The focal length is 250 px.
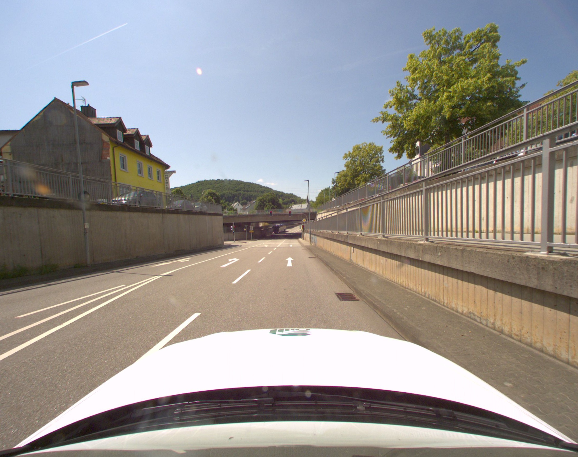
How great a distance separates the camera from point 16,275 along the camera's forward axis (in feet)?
28.6

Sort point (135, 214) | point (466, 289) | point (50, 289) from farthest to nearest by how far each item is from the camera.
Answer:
point (135, 214), point (50, 289), point (466, 289)

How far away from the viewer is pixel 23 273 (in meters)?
8.94

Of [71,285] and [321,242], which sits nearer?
[71,285]

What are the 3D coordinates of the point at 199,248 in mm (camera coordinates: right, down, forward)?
(-9586, 2110, 26639)

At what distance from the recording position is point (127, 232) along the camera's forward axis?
15.0 m

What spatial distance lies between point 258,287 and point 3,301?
6.09m

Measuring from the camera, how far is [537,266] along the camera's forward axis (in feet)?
8.79

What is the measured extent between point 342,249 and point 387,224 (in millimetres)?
6361

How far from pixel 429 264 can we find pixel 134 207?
1657 cm

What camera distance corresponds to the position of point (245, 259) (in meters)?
15.6

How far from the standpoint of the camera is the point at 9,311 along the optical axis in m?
5.00

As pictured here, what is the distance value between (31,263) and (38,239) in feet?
3.15

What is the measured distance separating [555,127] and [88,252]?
15.3 metres

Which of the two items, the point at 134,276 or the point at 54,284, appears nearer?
the point at 54,284

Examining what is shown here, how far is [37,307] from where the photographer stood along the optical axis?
17.3 ft

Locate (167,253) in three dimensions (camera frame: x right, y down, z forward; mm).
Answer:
(-9638, 1933, 19588)

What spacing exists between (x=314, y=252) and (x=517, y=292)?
1572 centimetres

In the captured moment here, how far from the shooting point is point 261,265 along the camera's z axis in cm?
1248

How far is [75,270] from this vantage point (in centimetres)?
1027

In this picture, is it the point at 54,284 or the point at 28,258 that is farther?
the point at 28,258

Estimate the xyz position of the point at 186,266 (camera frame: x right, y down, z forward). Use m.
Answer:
(-5.05, 1.87, 12.22)

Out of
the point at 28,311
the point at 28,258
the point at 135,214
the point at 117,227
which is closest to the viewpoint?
the point at 28,311
